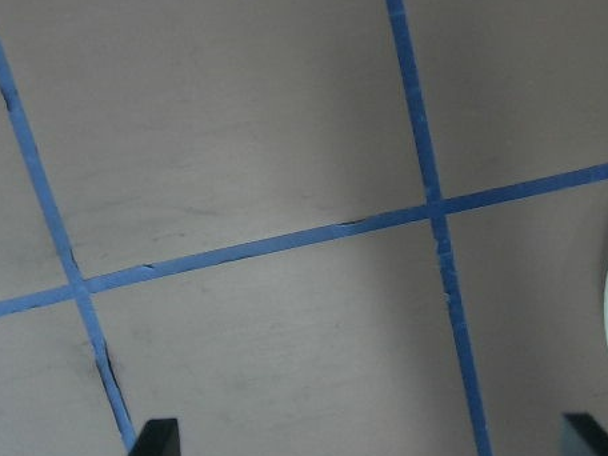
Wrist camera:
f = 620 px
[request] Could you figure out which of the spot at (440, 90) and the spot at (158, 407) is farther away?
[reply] the spot at (158, 407)
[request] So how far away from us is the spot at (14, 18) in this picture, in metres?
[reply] approx. 0.367 meters
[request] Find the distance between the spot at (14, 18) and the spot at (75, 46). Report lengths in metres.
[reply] approx. 0.039 meters
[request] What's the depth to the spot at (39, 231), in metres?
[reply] approx. 0.402 meters
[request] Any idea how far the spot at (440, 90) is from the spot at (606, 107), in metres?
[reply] approx. 0.100 meters
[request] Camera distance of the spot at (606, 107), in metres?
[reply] approx. 0.365 meters
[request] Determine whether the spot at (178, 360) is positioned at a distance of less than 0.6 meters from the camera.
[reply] yes
